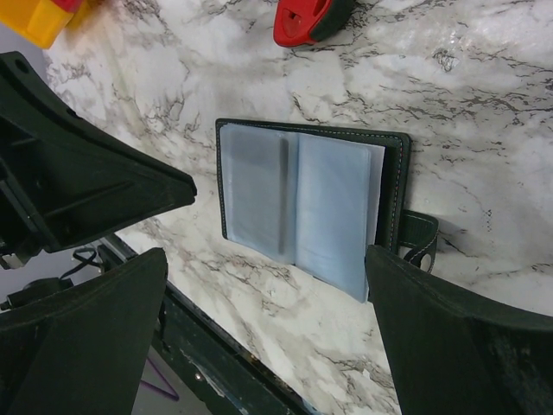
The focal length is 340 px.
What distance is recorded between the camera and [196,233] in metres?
0.347

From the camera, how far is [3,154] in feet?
0.529

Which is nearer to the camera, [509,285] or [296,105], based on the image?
[509,285]

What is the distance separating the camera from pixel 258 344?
1.055 ft

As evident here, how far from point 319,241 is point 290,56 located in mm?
119

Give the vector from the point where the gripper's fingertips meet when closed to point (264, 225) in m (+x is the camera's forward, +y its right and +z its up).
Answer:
(0.103, -0.004, 0.008)

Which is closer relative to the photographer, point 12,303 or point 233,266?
point 233,266

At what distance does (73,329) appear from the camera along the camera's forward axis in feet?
0.264

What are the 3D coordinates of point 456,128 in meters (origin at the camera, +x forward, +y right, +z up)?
(0.159, 0.084, 0.038)

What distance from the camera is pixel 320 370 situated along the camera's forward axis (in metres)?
0.271

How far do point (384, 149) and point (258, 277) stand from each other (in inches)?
6.61

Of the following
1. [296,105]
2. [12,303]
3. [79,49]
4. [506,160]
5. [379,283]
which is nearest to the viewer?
[379,283]

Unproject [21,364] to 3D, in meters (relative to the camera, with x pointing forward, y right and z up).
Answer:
(0.064, -0.050, -0.030)

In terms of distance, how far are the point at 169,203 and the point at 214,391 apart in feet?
0.986

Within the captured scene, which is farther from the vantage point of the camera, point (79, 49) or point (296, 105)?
point (79, 49)

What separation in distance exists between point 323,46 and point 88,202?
16.2 cm

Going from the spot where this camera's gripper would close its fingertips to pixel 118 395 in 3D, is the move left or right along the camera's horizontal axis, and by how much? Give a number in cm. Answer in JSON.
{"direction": "left", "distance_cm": 4.3}

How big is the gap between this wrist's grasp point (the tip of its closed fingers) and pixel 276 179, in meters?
0.093

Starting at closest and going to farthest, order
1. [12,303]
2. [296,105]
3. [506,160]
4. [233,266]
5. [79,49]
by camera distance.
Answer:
[506,160] → [296,105] → [233,266] → [12,303] → [79,49]

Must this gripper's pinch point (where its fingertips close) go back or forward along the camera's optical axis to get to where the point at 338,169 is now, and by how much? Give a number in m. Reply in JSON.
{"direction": "forward", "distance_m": 0.044}

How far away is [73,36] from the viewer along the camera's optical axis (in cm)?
43.3

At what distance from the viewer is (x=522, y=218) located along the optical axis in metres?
0.150

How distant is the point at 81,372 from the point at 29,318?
2.0 cm

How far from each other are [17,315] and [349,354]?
0.216 meters

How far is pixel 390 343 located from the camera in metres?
0.117

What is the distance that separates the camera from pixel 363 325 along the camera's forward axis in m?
0.228

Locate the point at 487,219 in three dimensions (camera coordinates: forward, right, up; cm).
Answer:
(15.9, 9.9, -0.5)
